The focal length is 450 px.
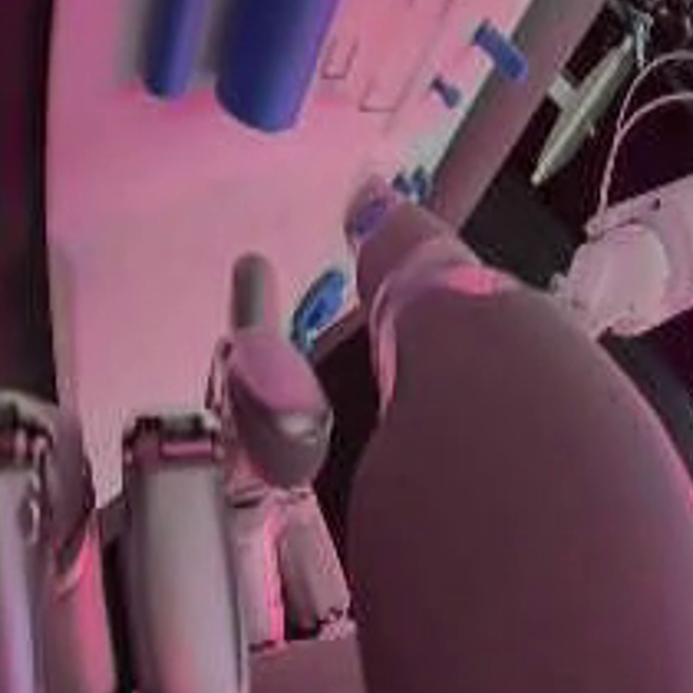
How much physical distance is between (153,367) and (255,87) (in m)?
0.16

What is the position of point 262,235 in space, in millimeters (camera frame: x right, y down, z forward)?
(-50, -53, 257)

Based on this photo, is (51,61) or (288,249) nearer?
(51,61)

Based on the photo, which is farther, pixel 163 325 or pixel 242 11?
pixel 163 325

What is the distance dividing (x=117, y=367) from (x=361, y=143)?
0.604 ft

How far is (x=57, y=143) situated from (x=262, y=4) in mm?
71

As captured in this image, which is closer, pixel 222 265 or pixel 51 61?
pixel 51 61

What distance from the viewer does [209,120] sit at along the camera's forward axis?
163 mm

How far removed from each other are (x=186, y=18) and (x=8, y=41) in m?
0.05

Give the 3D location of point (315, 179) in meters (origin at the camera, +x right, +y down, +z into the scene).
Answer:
(-0.019, -0.081, 0.262)

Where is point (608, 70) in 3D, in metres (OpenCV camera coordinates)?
(0.991, -0.856, 1.396)

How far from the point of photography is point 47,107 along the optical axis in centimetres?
10.5

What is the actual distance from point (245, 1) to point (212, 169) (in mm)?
71

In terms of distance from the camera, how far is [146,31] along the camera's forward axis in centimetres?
11.7

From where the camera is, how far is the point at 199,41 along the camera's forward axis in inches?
5.34

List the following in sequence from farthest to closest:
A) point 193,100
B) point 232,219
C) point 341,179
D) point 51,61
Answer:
point 341,179
point 232,219
point 193,100
point 51,61

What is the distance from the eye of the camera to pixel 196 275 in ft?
0.74

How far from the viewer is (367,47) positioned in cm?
19.0

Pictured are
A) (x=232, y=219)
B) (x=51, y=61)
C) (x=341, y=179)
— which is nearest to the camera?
(x=51, y=61)

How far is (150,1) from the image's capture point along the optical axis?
4.36 inches

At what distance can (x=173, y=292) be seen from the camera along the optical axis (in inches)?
8.53

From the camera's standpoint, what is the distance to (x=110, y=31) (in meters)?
0.11

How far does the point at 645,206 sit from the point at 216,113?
1.430 ft
